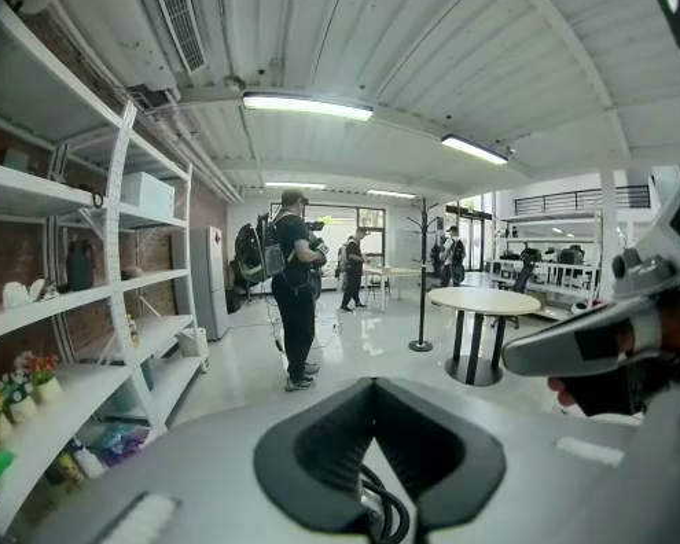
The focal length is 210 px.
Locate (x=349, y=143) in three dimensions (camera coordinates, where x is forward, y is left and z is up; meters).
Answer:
(3.061, -0.100, 2.049)

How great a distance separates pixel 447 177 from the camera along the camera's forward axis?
4.03 m

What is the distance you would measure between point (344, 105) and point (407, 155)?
6.903 feet

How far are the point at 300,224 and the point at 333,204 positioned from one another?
4.15m

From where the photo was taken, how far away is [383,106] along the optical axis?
2.06 meters

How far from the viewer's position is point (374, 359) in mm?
2044

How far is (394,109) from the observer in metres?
2.09

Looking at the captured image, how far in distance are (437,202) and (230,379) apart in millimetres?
5347

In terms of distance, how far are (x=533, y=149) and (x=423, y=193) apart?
2.65 metres

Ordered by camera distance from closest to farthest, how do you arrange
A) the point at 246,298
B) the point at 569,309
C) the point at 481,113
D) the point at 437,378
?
1. the point at 437,378
2. the point at 481,113
3. the point at 569,309
4. the point at 246,298

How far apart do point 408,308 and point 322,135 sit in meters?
3.40

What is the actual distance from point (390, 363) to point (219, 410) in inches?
61.40

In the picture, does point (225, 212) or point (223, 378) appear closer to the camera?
point (223, 378)

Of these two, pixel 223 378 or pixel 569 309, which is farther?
pixel 569 309

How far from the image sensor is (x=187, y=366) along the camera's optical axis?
1625mm

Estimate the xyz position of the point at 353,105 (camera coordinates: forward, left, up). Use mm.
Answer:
(1651, -74, 1539)

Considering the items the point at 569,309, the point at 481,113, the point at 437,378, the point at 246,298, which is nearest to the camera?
the point at 437,378

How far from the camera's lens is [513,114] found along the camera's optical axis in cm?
164.8

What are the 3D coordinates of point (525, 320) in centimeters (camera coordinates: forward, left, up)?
(258.1, -305.8, -79.7)

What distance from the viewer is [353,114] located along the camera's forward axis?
1761mm

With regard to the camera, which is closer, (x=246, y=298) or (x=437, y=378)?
(x=437, y=378)

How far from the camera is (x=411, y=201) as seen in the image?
5.17m

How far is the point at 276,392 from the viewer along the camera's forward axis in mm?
1567
